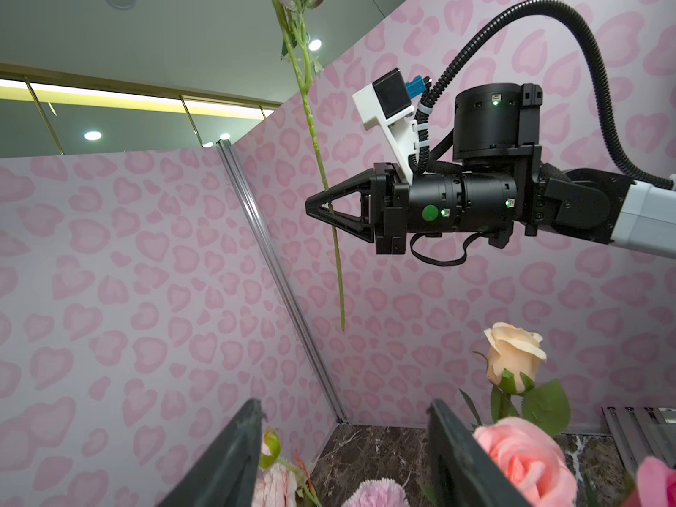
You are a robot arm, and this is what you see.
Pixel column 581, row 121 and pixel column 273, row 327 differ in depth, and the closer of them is pixel column 581, row 121.
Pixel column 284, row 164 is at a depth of 83.1 cm.
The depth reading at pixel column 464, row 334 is 72.6 cm.
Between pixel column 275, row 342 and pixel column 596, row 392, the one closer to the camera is pixel column 596, row 392.
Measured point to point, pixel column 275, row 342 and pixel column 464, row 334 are 54.7 cm apart.
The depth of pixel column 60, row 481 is 48.0 cm.
